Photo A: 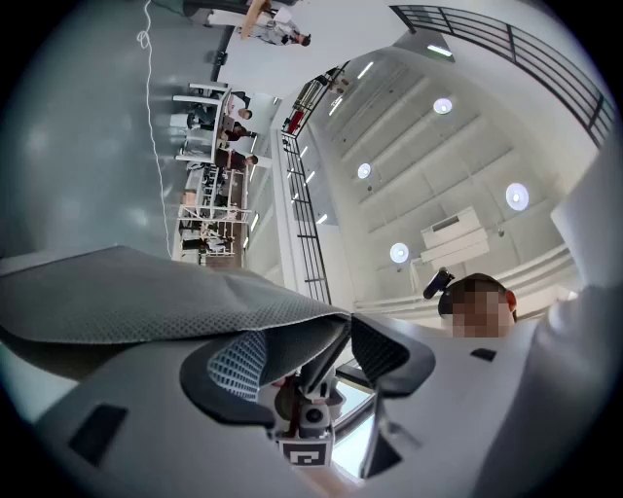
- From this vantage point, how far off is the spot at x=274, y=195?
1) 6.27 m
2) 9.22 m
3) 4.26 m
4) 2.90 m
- 3) 4.26 m
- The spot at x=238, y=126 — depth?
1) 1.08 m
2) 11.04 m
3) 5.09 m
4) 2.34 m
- 4) 2.34 m
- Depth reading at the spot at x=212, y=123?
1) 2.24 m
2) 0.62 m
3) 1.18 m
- 1) 2.24 m
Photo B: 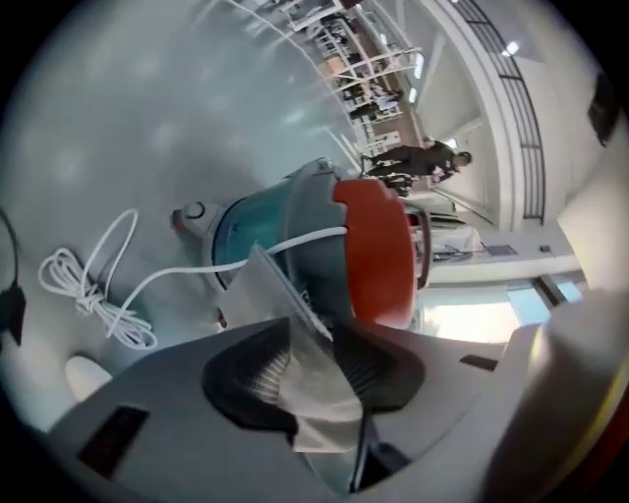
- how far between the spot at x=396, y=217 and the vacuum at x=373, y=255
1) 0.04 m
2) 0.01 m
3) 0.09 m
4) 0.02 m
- 1) 0.04 m
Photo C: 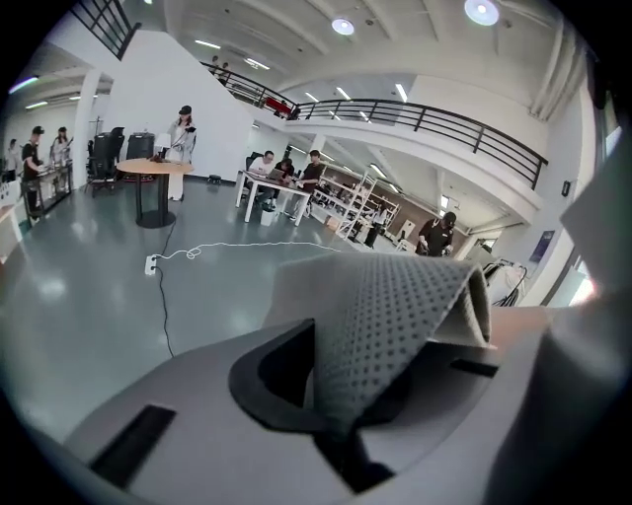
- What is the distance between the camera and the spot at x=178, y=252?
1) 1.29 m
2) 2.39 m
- 1) 1.29 m
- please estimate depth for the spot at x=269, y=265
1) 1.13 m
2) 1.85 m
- 2) 1.85 m
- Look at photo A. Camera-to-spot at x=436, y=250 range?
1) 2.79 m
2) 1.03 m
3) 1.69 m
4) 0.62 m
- 1) 2.79 m
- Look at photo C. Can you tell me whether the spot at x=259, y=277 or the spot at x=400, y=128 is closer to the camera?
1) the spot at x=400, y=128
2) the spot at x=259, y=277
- 2) the spot at x=259, y=277
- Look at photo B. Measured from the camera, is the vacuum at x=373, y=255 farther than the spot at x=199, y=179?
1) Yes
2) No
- 2) No
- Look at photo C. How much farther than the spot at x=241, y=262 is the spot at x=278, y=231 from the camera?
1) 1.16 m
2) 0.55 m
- 1) 1.16 m
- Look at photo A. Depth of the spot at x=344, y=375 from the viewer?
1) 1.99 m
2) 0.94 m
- 1) 1.99 m
